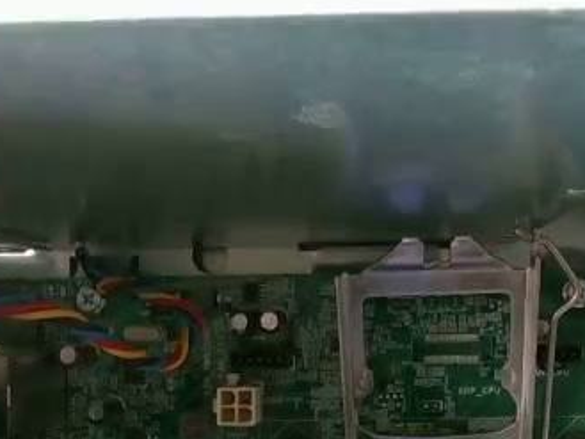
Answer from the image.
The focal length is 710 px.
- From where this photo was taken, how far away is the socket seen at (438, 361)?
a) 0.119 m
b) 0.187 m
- b) 0.187 m
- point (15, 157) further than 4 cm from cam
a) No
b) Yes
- b) Yes
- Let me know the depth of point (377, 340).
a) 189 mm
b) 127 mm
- a) 189 mm
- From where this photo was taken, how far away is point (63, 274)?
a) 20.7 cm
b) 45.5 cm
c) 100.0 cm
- a) 20.7 cm
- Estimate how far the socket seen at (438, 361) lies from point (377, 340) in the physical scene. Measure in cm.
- 1.8 cm
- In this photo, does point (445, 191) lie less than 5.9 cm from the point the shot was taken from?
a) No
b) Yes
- a) No
